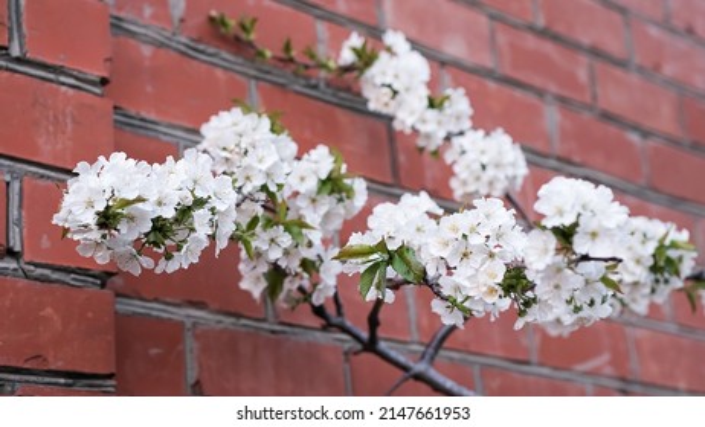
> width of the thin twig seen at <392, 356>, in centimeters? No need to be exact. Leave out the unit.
1
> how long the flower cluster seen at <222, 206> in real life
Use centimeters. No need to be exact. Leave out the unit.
22
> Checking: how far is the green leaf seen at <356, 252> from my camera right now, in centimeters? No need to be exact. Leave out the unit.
145
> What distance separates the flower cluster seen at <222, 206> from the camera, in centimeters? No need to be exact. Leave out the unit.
146
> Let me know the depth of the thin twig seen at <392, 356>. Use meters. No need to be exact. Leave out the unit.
1.73
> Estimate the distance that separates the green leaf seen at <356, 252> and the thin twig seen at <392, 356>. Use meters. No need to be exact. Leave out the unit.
0.30
